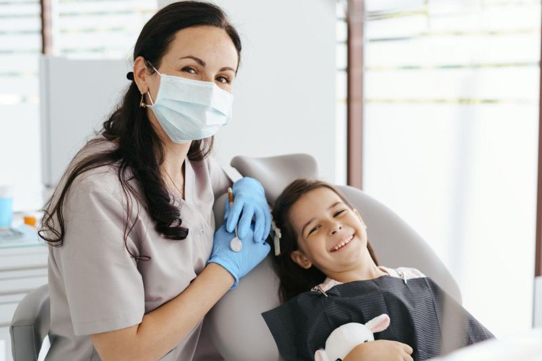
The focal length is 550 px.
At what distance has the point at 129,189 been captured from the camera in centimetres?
115

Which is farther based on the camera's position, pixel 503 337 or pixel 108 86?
pixel 108 86

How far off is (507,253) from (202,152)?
3.17 feet

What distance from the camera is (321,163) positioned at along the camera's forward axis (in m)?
2.34

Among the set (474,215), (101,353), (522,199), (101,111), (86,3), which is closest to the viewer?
(474,215)

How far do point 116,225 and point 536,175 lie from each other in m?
1.53

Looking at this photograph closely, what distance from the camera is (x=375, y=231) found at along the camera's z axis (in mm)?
1514

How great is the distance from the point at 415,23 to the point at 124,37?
11.4 feet

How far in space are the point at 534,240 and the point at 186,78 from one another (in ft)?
4.34

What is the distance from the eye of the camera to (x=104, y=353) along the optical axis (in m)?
1.08

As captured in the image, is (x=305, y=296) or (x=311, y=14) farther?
(x=311, y=14)

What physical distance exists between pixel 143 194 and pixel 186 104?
0.74ft

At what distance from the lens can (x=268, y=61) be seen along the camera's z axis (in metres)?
2.16

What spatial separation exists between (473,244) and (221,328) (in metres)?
1.00

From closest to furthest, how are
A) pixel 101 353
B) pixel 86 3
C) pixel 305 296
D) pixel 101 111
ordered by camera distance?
pixel 101 353
pixel 305 296
pixel 101 111
pixel 86 3

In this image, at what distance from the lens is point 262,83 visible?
216 cm

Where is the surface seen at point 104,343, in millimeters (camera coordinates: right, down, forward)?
(-322, 316, 1067)

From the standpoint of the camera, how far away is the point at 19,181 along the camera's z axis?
11.0ft

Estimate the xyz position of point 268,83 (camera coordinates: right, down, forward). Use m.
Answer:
(-0.01, -0.38, 2.17)

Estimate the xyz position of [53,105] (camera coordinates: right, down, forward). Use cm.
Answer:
(-88, -30, 221)

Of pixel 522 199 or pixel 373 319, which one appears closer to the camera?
pixel 373 319

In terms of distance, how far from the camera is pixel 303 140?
2.28 metres

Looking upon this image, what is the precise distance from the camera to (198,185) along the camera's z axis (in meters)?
1.43
